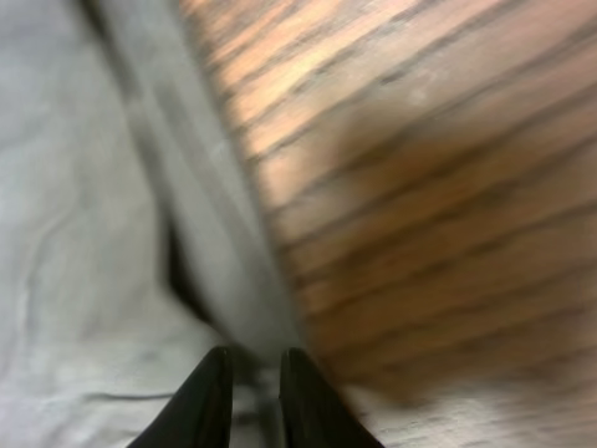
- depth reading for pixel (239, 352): 10 centimeters
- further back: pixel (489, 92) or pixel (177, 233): pixel (177, 233)
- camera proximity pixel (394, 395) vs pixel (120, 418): pixel (394, 395)
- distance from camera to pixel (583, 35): 8 centimeters
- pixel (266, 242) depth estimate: 10 centimeters
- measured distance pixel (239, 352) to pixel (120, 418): 5 centimeters
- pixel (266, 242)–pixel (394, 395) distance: 5 centimeters
